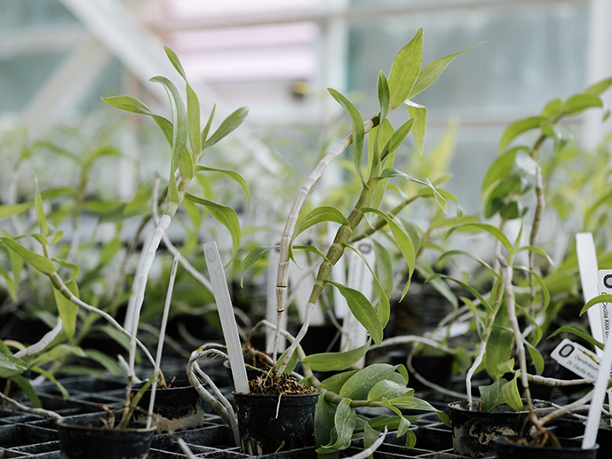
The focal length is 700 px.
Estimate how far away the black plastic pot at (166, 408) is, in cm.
65.2
